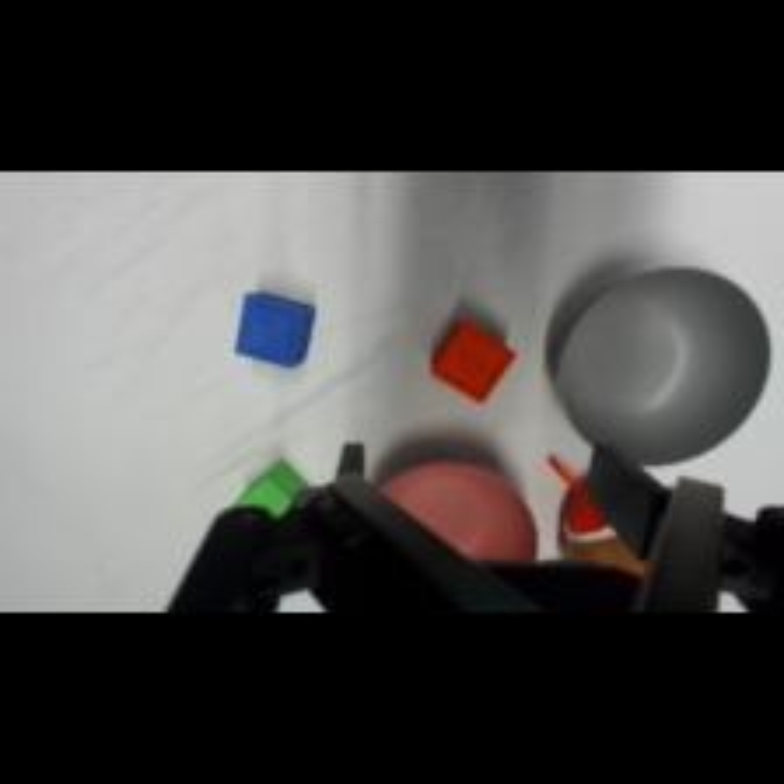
### To put a marker next to the red cube near (470, 362) on the side nearest the blue cube near (274, 330), should it go on the left or right of the red cube near (470, 362) in the photo?
[a] left [b] right
[a]

### Scanning this image left to right, as in English, would you reach the blue cube near (274, 330) before or after the centre?
[a] after [b] before
[b]

### After img = np.fliplr(img), which side of the red cube near (470, 362) is the green block near (274, 491) on, right or left?
[a] right [b] left
[a]

